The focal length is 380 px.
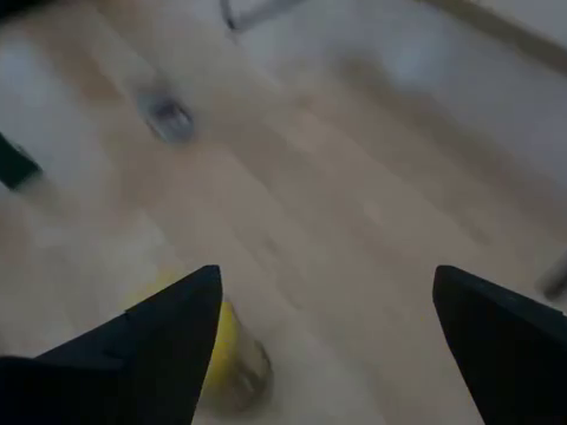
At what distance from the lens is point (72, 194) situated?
1.109 feet

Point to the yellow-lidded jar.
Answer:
(225, 347)

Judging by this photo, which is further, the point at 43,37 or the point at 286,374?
the point at 43,37

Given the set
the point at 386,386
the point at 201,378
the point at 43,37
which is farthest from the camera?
the point at 43,37

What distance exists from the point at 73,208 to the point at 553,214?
380 mm

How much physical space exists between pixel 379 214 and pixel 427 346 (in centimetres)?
10.0

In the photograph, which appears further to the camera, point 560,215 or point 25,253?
point 25,253

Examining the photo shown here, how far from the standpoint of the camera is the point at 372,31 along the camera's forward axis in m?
0.403

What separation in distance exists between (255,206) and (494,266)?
0.587ft

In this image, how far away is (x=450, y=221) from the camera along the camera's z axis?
27.9 centimetres

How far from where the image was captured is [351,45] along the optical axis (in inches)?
15.60

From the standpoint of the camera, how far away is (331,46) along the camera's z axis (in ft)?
1.308

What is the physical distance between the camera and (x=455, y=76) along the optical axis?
35.5 centimetres

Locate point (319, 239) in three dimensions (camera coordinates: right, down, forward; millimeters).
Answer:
(27, 20, 286)

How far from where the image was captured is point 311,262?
27.7 centimetres

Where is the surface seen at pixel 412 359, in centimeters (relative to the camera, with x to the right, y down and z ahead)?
(8.0, 9.1, 23.4)

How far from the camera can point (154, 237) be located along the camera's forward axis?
30.4 cm

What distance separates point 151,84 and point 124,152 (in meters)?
0.092
